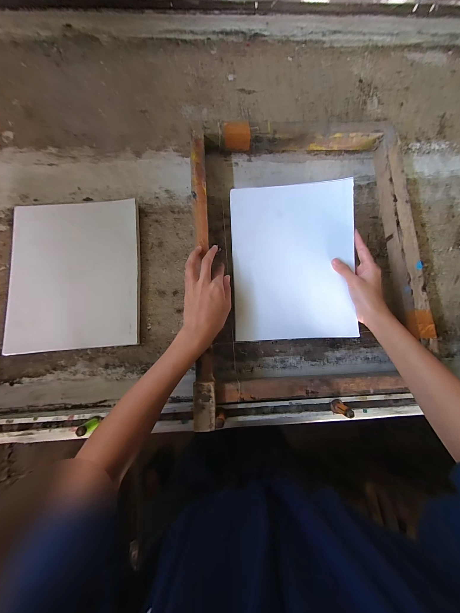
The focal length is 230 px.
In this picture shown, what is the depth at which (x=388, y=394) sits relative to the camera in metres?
0.371

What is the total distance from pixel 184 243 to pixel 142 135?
256 mm

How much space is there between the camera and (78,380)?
15.72 inches

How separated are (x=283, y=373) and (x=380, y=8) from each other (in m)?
0.872

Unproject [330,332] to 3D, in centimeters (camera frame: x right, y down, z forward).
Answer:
(17.5, 4.6, 39.4)

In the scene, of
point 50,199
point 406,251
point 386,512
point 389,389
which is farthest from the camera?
point 386,512

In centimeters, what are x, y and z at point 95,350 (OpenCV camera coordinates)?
(-23.8, 7.7, 40.8)

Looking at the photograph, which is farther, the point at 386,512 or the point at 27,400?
the point at 386,512

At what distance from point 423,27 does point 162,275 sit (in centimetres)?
86.7

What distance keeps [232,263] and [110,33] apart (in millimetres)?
611

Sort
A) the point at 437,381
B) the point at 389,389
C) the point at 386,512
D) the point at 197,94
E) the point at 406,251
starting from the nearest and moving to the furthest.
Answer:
the point at 437,381 → the point at 389,389 → the point at 406,251 → the point at 197,94 → the point at 386,512

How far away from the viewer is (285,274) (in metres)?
0.405

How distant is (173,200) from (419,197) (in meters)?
0.516

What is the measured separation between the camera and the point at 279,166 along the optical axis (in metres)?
0.475

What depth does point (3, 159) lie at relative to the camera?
0.457 m

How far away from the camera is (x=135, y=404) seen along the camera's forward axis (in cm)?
28.9

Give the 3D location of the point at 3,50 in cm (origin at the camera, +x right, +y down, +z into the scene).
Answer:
(-48.9, -55.3, 49.1)

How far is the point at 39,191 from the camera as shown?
0.450 meters

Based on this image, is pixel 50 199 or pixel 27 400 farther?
pixel 50 199

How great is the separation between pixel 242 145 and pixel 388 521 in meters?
1.153

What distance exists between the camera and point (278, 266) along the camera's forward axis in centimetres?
40.6

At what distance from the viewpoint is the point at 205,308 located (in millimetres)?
339

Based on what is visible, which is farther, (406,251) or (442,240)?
(442,240)
